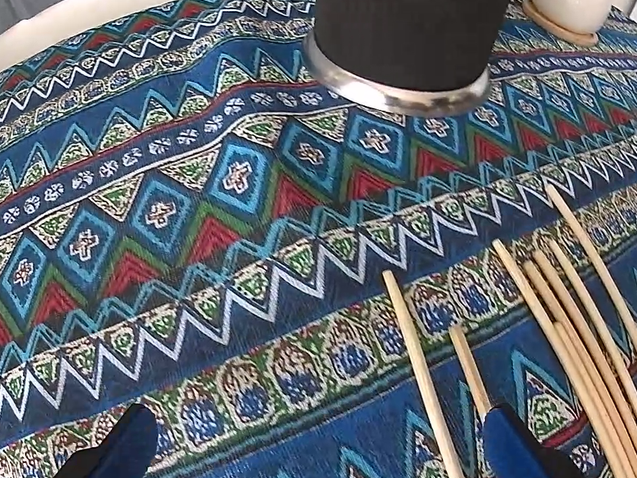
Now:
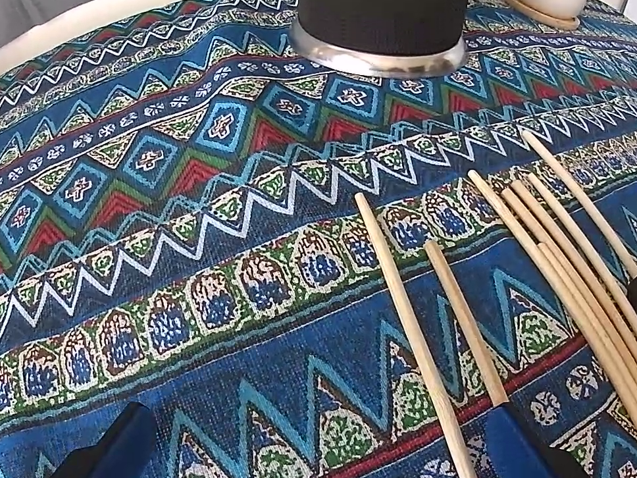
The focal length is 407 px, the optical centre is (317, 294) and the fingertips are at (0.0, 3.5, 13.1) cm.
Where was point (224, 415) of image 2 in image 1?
out of view
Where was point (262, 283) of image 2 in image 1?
[294, 375]
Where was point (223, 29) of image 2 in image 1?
[231, 45]
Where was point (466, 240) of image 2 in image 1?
[489, 321]
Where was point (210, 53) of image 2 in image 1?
[219, 77]
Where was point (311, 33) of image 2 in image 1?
[328, 56]
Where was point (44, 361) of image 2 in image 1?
[75, 448]
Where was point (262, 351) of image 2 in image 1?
[297, 443]
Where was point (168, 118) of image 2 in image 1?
[176, 158]
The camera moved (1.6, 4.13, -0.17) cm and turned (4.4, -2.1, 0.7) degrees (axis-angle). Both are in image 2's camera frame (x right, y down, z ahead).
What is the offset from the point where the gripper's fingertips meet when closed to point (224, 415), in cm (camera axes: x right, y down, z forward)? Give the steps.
In image 1: out of view, so can't triangulate
Depth by eye ≈ 11.6 cm
Right of the camera ≈ -2.8 cm
Down from the camera ≈ 3.6 cm
From the fingertips = (right, down, depth) - fingertips = (-2.8, 3.6, 11.6) - (0.0, 3.5, 13.1) = (-2.8, 0.1, -1.5) cm
Between the fingers? maybe
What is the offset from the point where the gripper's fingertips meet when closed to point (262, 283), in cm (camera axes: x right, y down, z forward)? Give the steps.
In image 1: (294, 375)
Lens distortion: small
Without the rotation = (294, 375) rotated by (-4.4, 2.1, -0.7) degrees = (310, 408)
Shift in y = 408 - 283 = 125 px
Pixels from centre = 408 - 294 = 114 px
Depth = (focal length · move down - pixels from centre · move ahead) / shift = (407 · 4.13 - 114 · (-0.17)) / 125 = (1680.91 - (-19.38)) / 125 = 1700.29 / 125 = 13.6 cm
Right of the camera = (x - centre x) · depth / focal length = (262 - 317) · 13.6 / 407 = -1.8 cm
Down from the camera = (y - centre y) · depth / focal length = (283 - 294) · 13.6 / 407 = -0.4 cm
From the fingertips = (right, down, depth) - fingertips = (-1.8, -0.4, 13.6) - (0.0, 3.5, 13.1) = (-1.8, -3.9, 0.5) cm
Between the fingers? no
